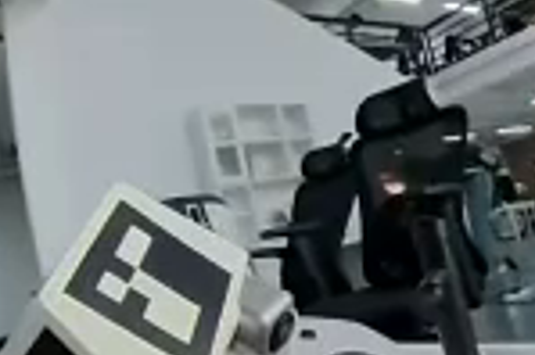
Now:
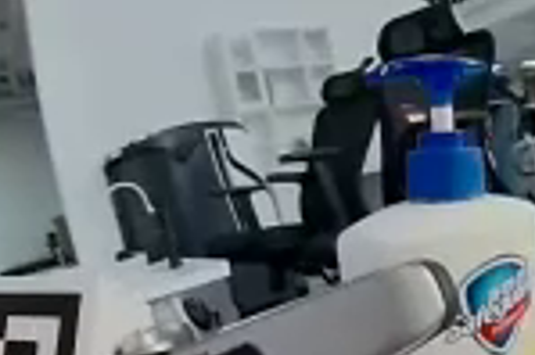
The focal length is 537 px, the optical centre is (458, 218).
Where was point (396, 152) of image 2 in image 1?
[376, 223]
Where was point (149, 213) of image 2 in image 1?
hidden
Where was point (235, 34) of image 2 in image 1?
[215, 108]
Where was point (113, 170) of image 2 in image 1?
hidden
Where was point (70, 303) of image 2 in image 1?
moved
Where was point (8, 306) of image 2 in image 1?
moved
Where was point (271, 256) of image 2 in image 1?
hidden
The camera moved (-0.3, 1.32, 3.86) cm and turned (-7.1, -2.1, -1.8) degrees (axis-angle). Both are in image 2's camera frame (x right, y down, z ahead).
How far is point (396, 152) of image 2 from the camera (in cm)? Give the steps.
In image 1: (376, 223)
Lens distortion: small
With the camera's turn undone = (376, 223) rotated by (7.1, 2.1, 1.8) degrees = (397, 154)
Parallax in y = 154 - 152 = 2 px, too small to triangulate
Estimated depth ≈ 195.0 cm
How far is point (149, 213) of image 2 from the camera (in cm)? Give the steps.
In image 1: hidden, so can't triangulate
Estimated depth ≈ 242.5 cm
